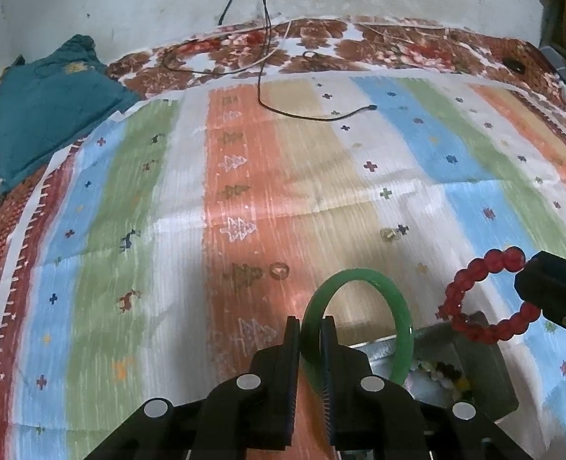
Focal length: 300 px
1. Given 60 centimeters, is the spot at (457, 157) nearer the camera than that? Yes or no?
Yes
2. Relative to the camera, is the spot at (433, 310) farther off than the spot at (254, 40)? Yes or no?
No
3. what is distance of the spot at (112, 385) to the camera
22.8 centimeters
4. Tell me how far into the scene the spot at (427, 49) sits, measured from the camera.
71.3 centimeters
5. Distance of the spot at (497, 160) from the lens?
40.8 centimeters
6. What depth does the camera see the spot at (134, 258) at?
32.5 centimeters
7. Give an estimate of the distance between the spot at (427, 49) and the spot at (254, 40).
52.1 centimeters
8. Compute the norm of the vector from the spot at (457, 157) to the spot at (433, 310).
27.9 centimeters
